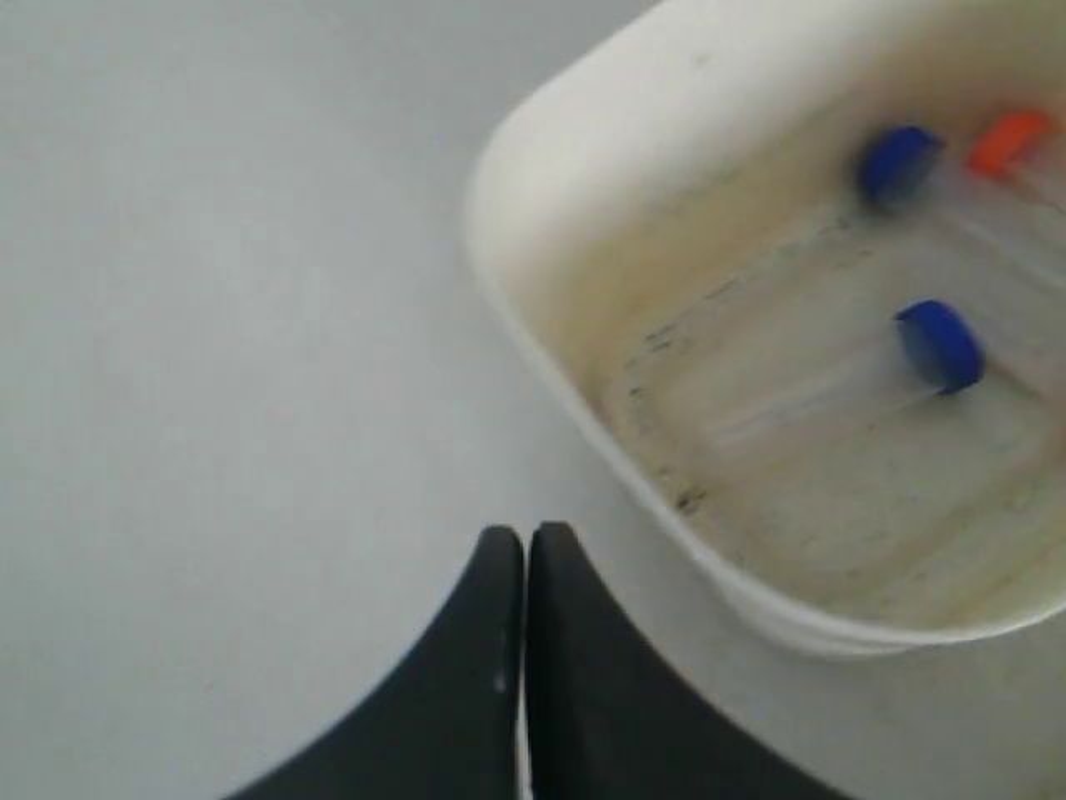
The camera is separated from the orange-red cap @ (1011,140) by 13 inches.
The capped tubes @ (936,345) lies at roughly 12 inches from the camera.
